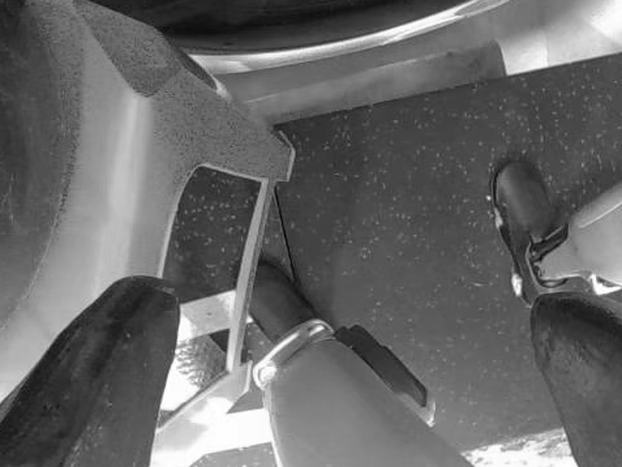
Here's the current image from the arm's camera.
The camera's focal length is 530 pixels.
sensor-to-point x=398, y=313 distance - 684 mm
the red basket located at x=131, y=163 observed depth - 246 mm
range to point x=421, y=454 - 188 mm
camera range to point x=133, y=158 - 246 mm
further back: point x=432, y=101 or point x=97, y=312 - Point x=432, y=101
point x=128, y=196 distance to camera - 252 mm
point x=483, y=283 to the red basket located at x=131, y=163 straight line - 547 mm
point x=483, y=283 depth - 688 mm
